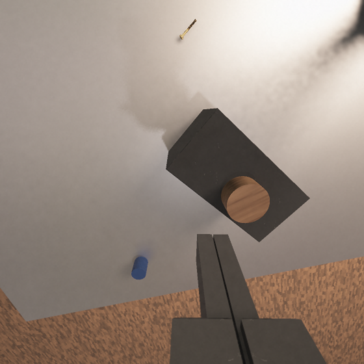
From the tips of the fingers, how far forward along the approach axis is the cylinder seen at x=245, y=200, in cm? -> 8.3 centimetres
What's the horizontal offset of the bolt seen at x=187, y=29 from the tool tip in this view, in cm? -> 1.0 centimetres to the left
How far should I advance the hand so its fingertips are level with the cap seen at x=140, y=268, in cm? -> 17.3 centimetres
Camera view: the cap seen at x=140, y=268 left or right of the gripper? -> left
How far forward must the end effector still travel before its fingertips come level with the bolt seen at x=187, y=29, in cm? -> 19.7 centimetres
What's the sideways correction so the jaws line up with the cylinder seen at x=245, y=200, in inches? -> 1.8 inches to the right
